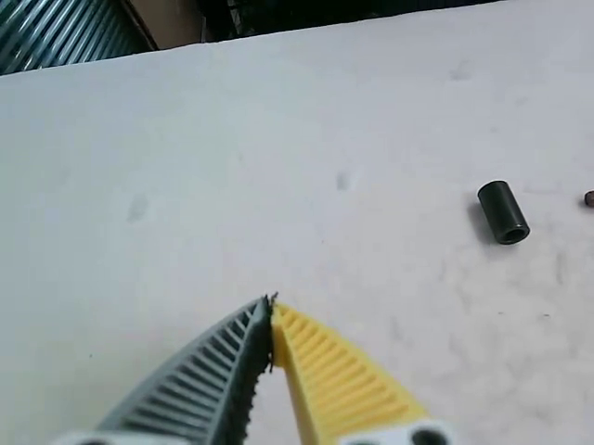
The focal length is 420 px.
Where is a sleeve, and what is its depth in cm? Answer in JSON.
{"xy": [503, 213], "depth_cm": 23.3}
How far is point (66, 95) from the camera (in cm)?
39.9
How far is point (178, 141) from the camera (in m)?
0.334
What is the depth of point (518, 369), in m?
0.197
